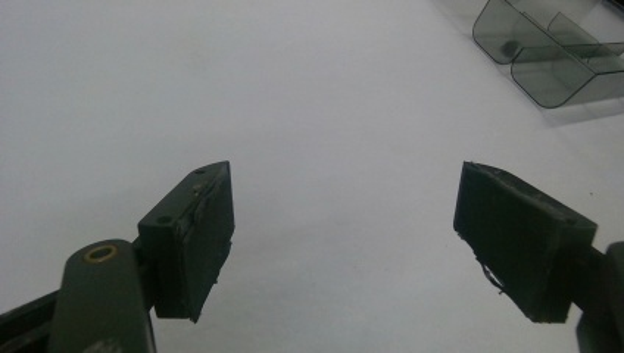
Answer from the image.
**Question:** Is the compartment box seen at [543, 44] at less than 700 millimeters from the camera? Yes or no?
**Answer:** yes

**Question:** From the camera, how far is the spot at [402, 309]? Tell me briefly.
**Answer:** 153 millimeters from the camera.

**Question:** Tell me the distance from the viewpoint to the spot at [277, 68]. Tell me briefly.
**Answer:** I'd say 238 millimeters.

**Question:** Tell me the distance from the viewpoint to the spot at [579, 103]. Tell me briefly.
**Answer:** Approximately 280 millimeters.

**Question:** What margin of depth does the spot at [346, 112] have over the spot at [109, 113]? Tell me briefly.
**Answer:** My estimate is 43 millimeters.

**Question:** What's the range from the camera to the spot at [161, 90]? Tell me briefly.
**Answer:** Roughly 202 millimeters.

